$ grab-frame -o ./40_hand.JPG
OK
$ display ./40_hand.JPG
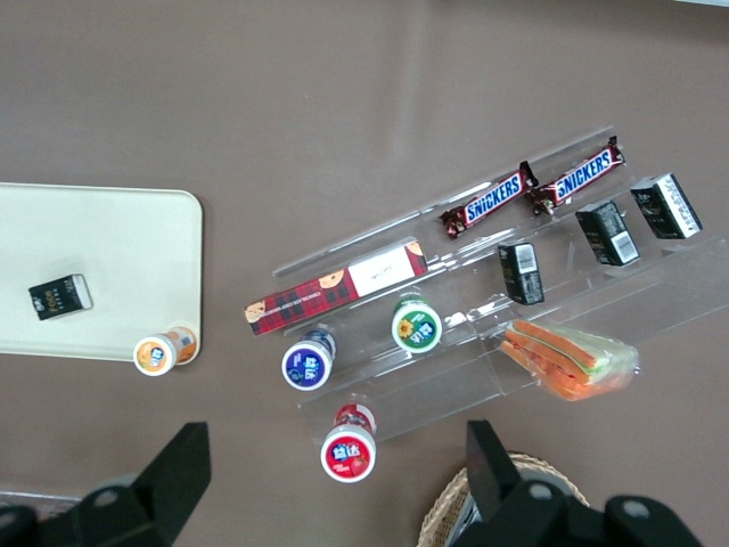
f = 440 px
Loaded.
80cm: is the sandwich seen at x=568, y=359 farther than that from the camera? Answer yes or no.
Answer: No
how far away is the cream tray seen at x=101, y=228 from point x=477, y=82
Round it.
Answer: 61cm
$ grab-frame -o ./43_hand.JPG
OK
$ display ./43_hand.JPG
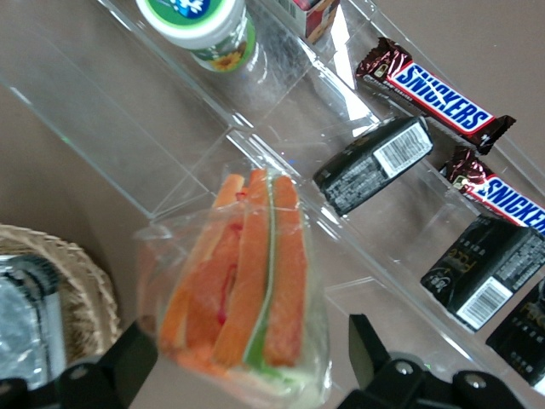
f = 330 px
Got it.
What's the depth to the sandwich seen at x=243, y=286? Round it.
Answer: 12cm
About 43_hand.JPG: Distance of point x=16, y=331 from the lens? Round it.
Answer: 28cm
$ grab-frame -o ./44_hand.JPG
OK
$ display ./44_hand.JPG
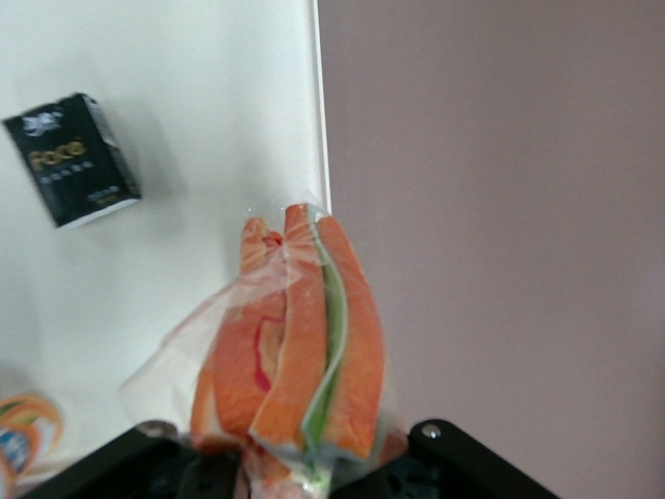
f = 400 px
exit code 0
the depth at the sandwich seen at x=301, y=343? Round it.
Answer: 10cm
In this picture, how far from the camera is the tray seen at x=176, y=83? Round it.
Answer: 29cm
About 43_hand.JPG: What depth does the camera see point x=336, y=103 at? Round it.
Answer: 33cm
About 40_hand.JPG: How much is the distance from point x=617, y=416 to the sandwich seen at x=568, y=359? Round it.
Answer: 32cm
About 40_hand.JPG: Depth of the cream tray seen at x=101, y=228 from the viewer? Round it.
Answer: 67cm
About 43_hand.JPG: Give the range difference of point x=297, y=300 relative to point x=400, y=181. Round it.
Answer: -22cm
